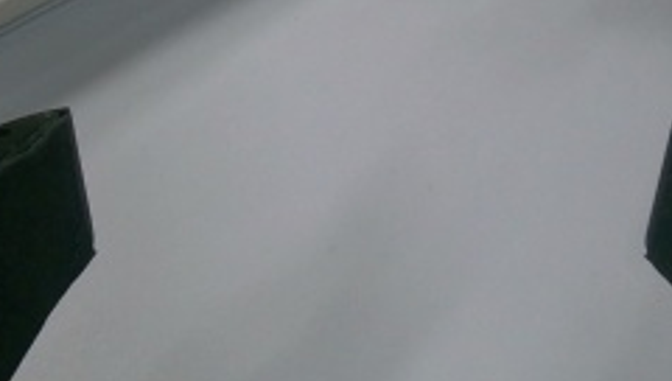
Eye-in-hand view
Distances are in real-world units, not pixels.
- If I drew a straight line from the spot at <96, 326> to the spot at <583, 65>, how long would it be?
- 20.6 centimetres
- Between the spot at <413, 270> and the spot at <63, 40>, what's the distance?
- 15.6 centimetres
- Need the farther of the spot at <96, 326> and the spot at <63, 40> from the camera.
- the spot at <63, 40>
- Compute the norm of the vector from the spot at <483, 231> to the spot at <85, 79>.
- 15.0 centimetres
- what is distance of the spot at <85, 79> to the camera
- 21.7 centimetres
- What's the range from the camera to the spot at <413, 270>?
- 19.1 centimetres
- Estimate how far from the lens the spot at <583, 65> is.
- 24.8 centimetres
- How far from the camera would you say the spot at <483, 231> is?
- 20.1 centimetres
